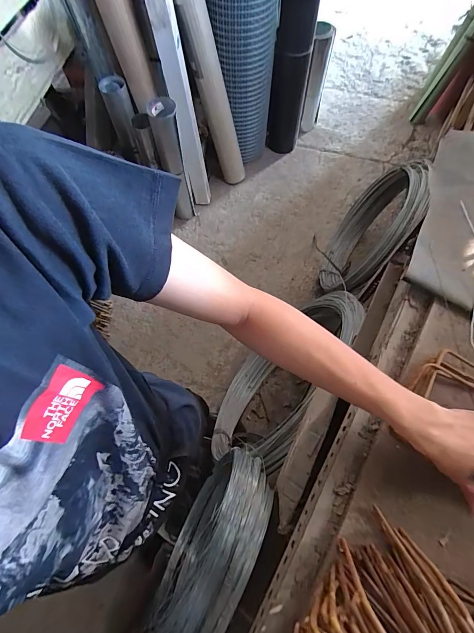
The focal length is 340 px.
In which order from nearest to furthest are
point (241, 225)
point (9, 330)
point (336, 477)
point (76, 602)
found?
point (9, 330) < point (336, 477) < point (76, 602) < point (241, 225)

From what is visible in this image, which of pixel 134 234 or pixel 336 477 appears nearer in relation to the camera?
pixel 134 234

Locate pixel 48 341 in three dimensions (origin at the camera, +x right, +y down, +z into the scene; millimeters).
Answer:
(-120, 15, 211)

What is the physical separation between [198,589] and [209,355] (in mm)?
989

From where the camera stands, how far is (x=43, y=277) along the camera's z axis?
0.20 m

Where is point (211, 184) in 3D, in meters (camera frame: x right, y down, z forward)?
(-0.145, -0.750, 1.855)

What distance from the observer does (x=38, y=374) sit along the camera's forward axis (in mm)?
212

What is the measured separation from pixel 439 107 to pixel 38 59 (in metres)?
2.10

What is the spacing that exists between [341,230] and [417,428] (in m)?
1.56

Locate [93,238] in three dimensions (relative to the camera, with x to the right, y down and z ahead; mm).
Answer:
(-92, -50, 210)

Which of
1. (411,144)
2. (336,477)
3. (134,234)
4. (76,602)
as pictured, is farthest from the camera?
(411,144)

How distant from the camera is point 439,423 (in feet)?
1.13

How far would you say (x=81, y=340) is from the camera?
0.23m

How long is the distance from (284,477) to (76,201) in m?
0.54

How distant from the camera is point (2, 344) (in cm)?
19.1

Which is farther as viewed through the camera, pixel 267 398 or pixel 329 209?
pixel 329 209

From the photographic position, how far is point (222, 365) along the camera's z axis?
4.927ft

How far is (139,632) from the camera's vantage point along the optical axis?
4.091 ft

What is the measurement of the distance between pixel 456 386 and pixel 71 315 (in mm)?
464

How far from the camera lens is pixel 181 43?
1.29 m

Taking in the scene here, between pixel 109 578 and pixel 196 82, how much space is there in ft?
6.81

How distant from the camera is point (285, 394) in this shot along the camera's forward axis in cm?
144.2

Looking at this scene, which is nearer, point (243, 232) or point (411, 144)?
point (243, 232)
